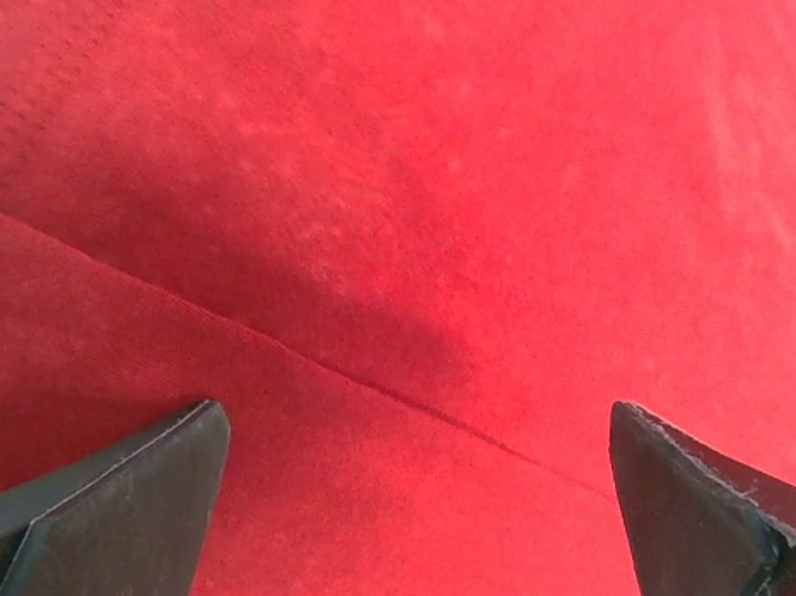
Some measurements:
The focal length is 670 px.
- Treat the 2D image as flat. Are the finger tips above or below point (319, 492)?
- above
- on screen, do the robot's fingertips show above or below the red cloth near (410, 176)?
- below
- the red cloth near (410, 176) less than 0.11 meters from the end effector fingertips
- yes
